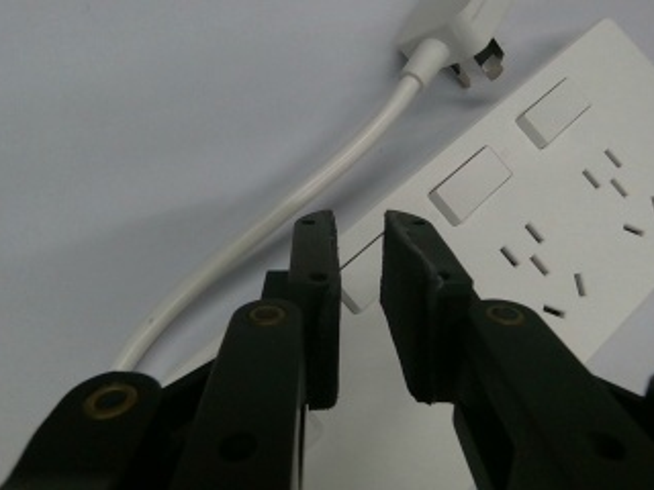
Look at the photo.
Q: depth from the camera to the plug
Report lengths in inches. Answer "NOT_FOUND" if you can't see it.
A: About 6 inches.
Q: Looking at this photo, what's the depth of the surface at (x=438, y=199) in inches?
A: About 6 inches.
